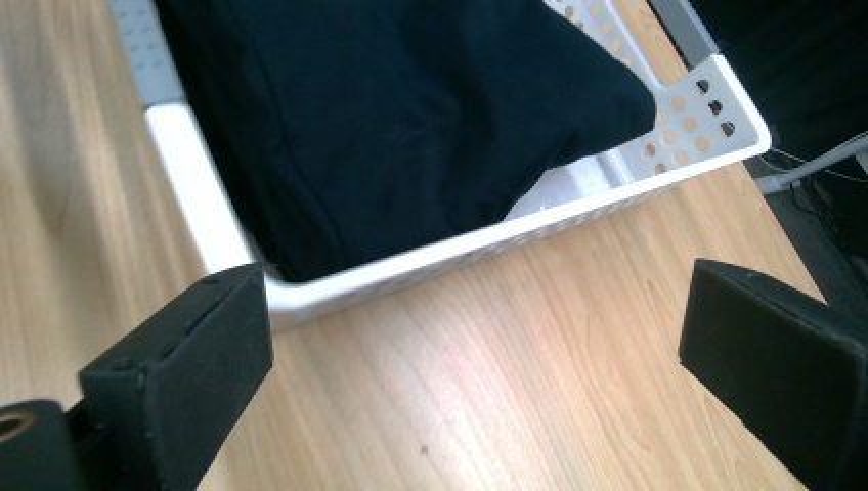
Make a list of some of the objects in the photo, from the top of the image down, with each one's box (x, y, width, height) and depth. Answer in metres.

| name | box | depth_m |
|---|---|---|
| black cloth | [158, 0, 497, 280] | 0.169 |
| white plastic basket | [111, 0, 659, 321] | 0.270 |

